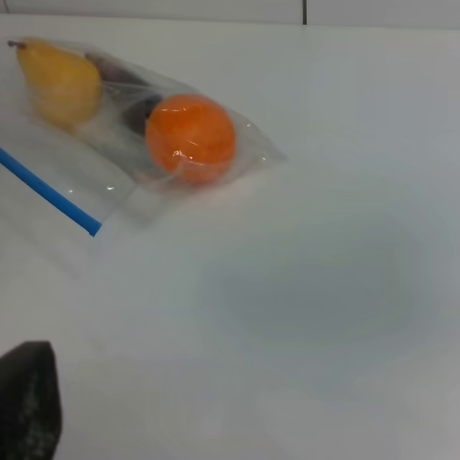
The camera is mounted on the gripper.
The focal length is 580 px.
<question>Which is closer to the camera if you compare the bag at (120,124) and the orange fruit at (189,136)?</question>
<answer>The orange fruit is closest.</answer>
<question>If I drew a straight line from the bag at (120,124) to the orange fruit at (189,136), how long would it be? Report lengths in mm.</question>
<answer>117 mm</answer>
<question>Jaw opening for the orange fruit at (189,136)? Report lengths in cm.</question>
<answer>Roughly 7.9 cm.</answer>
